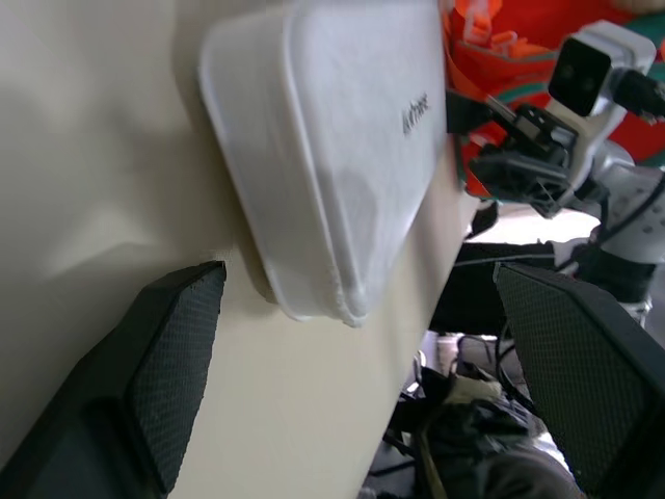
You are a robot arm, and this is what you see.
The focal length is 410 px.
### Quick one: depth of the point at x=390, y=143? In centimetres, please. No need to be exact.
Roughly 13 cm.

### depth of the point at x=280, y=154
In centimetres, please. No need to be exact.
The depth is 9 cm.

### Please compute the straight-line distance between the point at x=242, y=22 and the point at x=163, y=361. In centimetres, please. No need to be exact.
They're about 7 cm apart.

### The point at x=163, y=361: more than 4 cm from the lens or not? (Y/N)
Y

